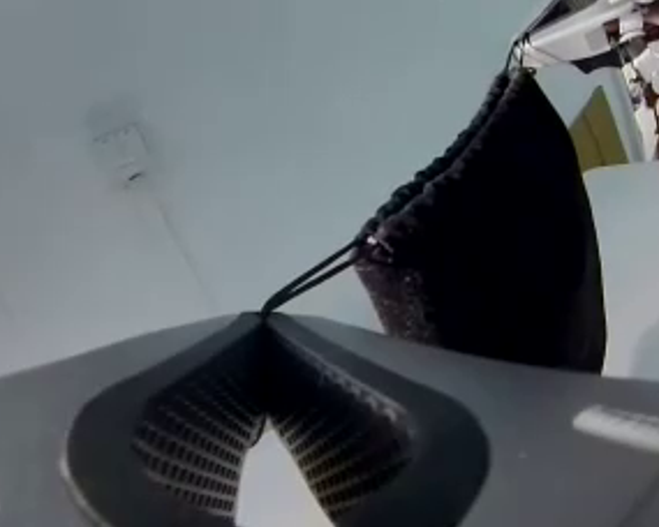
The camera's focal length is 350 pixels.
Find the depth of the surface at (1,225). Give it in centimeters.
38.4 cm
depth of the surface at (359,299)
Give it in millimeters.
705 mm
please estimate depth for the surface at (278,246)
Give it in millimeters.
611 mm
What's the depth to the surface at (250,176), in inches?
22.2 in
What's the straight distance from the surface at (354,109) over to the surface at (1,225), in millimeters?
652 mm
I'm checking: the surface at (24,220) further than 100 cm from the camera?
no
